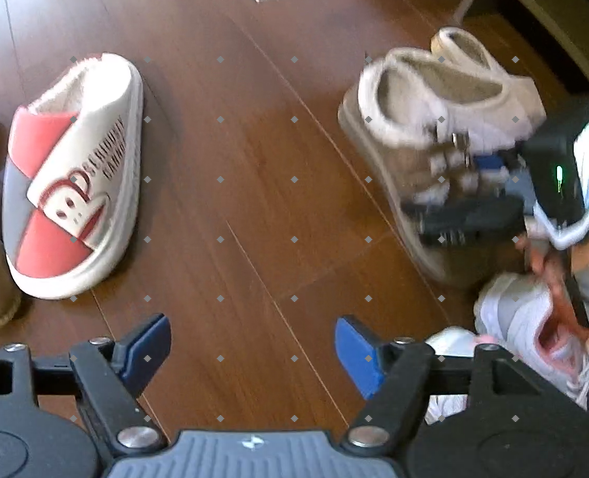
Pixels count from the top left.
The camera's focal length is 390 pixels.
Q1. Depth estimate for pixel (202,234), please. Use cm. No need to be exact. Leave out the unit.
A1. 35

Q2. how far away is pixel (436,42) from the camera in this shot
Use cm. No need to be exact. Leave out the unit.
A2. 47

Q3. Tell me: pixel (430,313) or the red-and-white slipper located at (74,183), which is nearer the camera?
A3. red-and-white slipper located at (74,183)

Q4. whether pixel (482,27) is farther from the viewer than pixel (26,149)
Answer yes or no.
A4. Yes.

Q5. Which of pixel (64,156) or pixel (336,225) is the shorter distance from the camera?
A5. pixel (64,156)

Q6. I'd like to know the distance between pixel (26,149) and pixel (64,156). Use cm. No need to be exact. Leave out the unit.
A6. 3

